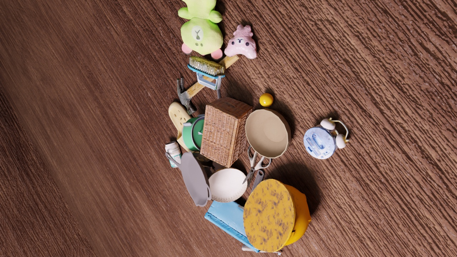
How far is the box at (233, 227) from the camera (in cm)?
117.9
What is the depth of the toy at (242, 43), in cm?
93.6
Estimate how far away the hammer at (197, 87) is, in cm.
109.6
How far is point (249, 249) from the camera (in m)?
1.186
